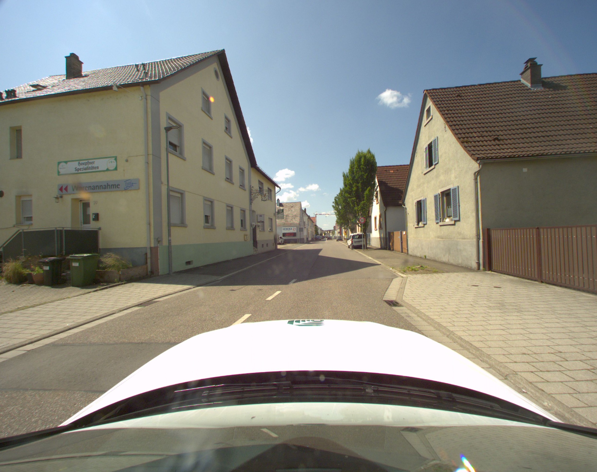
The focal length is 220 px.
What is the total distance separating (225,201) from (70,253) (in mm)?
8327

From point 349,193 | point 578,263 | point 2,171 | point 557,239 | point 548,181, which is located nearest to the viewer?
point 578,263

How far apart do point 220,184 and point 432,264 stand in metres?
13.2

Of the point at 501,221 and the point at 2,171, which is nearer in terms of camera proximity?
the point at 501,221

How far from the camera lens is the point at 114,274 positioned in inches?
316

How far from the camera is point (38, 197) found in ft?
33.1

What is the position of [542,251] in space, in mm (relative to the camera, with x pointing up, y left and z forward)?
(-452, -6626, 6168)

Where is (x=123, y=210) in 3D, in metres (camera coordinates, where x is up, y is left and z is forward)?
(1.02, 7.52, 9.39)

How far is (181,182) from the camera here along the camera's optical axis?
11.3 meters

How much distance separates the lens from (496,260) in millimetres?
7839

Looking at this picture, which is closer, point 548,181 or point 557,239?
point 557,239

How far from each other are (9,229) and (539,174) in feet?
73.6

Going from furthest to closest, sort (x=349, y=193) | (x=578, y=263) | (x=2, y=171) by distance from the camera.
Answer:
(x=349, y=193), (x=2, y=171), (x=578, y=263)

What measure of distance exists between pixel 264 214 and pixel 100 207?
12897 mm

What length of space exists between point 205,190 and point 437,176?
501 inches

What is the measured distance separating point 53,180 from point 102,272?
5.73 meters

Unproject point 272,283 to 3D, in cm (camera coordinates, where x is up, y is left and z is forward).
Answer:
(-164, 101, 756)

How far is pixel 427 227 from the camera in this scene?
42.1 feet

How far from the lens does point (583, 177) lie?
8040mm

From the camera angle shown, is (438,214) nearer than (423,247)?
Yes

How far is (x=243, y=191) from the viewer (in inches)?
731

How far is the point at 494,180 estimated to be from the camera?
835 cm

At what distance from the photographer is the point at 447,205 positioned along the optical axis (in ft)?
36.2
